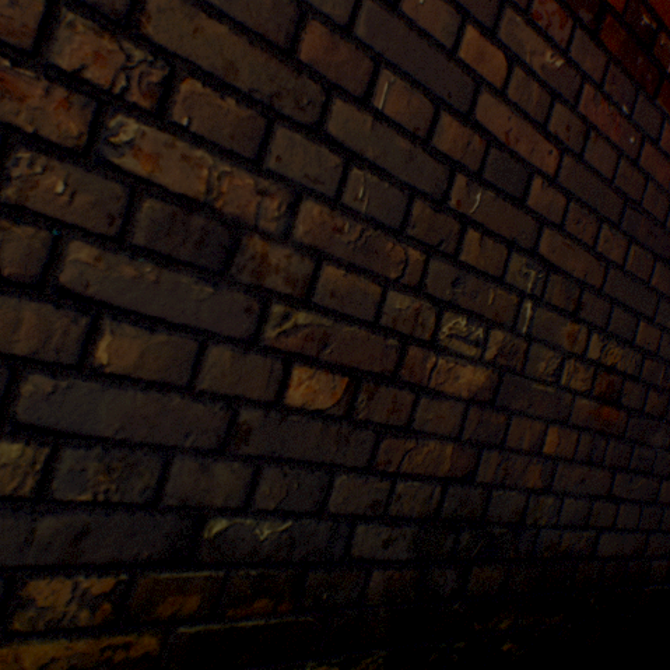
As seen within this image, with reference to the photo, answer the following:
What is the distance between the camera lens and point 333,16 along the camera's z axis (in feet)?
2.37

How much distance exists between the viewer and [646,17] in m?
1.16

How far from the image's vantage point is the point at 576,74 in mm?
1061

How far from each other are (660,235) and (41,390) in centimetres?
162

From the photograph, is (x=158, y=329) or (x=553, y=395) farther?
(x=553, y=395)

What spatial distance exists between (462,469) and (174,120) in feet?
3.00

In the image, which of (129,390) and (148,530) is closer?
(129,390)

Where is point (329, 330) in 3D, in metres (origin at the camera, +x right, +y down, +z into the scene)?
(-0.01, -0.01, 0.81)

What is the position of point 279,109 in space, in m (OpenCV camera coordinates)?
(-0.09, -0.37, 0.70)

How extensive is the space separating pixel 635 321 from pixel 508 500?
0.68m

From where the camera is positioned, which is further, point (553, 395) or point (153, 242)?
point (553, 395)

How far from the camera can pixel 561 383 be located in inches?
47.7

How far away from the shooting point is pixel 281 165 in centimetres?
72

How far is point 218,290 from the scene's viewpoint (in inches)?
27.4

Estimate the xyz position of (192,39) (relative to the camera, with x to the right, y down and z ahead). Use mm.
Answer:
(-207, -428, 619)

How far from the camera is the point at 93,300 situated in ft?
1.99

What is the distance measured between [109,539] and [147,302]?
1.16ft

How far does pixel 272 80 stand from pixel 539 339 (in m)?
0.86

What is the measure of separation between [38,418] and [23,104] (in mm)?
406

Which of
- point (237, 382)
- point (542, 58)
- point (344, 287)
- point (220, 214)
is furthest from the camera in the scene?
point (542, 58)

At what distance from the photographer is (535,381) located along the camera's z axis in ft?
3.78

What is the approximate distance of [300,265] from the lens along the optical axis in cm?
76

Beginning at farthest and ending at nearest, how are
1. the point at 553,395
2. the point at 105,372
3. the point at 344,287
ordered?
1. the point at 553,395
2. the point at 344,287
3. the point at 105,372
